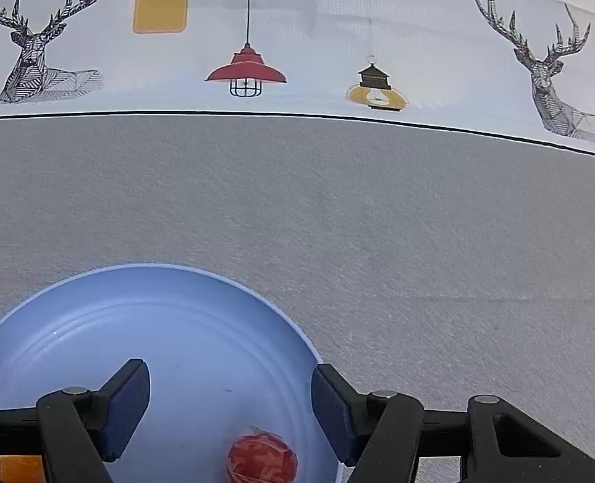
Q1. How far off is the point at (426, 18) from whoever took this picture (m)? Number only.
A1. 0.476

Q2. How much more distant from the viewpoint is the point at (343, 38) than the point at (141, 116) (m)? Number only.
A2. 0.065

Q3. What's the depth to the point at (570, 156) (m)? Number only.
A3. 0.451

Q4. What's the spatial distance between the point at (141, 116) and the point at (291, 60) (m)? Number only.
A4. 0.170

Q5. The point at (21, 325) and the point at (447, 348): how much farther off is the second one (m)? Number only.
A5. 0.041

Q6. Estimate the camera's range to the point at (291, 60). Report lengths in m. Number only.
A6. 0.467

Q7. How far would I have to move to get from the point at (21, 325) to the point at (570, 156) in a straight line (m)? Number only.
A7. 0.536

